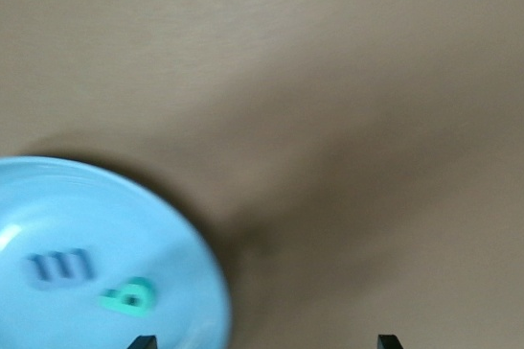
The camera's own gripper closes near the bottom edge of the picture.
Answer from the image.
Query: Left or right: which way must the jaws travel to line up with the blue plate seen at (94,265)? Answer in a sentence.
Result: From the hand's current position, the blue plate seen at (94,265) is to the left.
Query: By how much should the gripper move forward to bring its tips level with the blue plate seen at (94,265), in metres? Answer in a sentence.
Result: The forward offset of the blue plate seen at (94,265) from the gripper's fingertips along the approach axis is 0.075 m.
